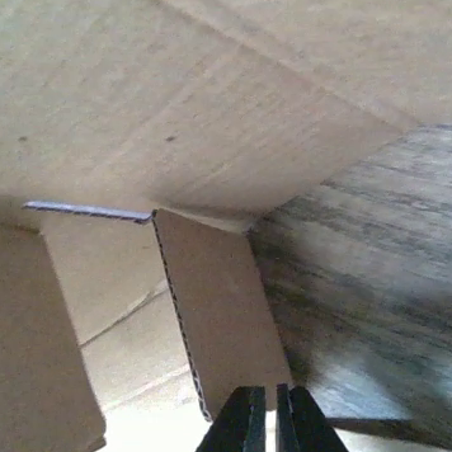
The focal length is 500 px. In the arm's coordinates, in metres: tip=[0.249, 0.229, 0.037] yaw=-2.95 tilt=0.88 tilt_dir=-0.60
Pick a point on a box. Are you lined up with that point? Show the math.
Box: at (201, 78)
Where the gripper would land if lowered vertically: (342, 398)
Offset right in the picture ≈ 0.012 m, after correcting for the viewing angle (in raw pixels, the point is left of the landing spot)
Offset up in the picture ≈ 0.054 m
Picture right, in the arm's axes = (cos(yaw), sin(yaw)) = (cos(-2.95), sin(-2.95)) = (-0.982, -0.190)
Picture up, in the arm's axes = (-sin(yaw), cos(yaw)) = (0.190, -0.982)
Move = offset right × picture right + offset up × picture up = 0.012 × (-0.982, -0.190) + 0.054 × (0.190, -0.982) = (-0.002, -0.055) m
Target = tip + move = (0.249, 0.229) + (-0.002, -0.055) = (0.247, 0.174) m
Length of the move = √((-0.002)² + (-0.055)²) = 0.055 m
Lined up (within 0.02 m)? 0.055 ≥ 0.02, so no
